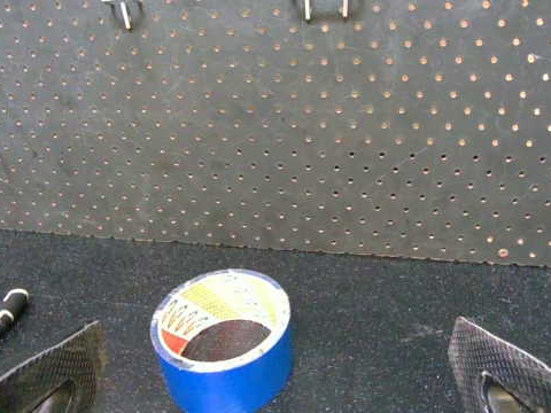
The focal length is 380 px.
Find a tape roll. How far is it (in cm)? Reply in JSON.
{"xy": [219, 326], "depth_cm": 30.3}
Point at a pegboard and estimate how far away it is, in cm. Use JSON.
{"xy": [413, 130], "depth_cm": 31.2}
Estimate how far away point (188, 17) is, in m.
0.307
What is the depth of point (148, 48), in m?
0.324
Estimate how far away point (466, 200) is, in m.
0.330
